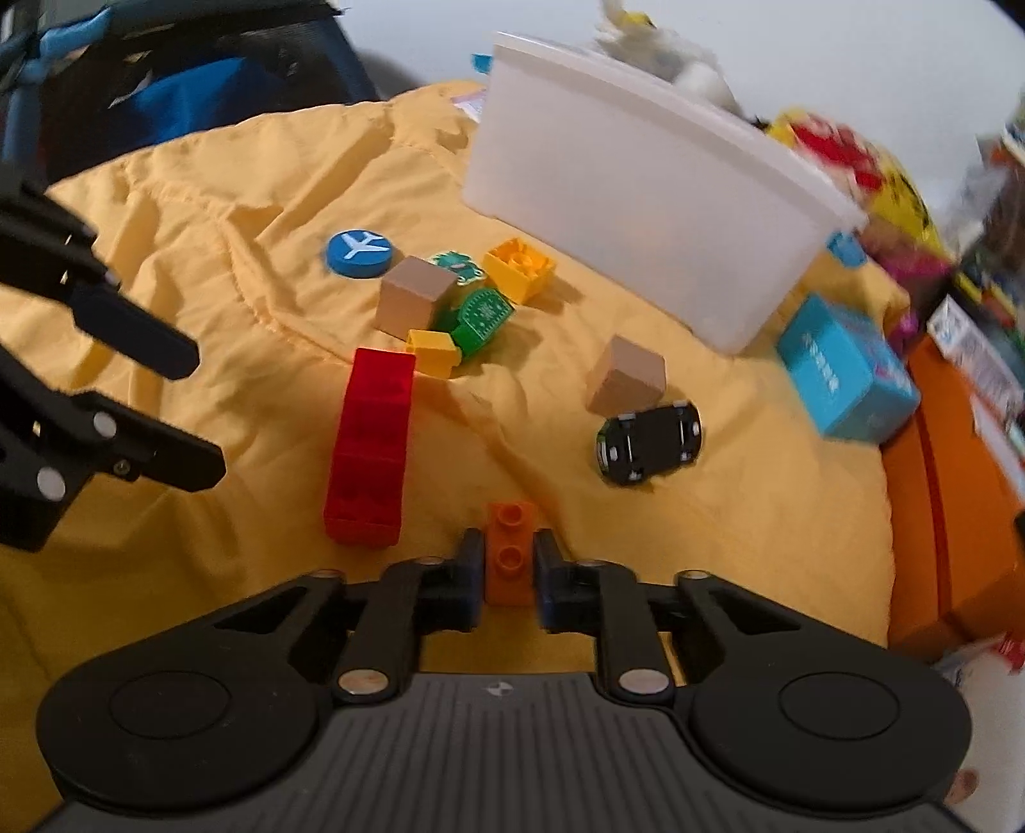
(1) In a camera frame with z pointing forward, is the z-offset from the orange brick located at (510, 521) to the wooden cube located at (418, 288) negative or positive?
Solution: positive
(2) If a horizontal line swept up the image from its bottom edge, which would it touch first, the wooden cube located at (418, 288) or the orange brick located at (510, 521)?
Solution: the orange brick
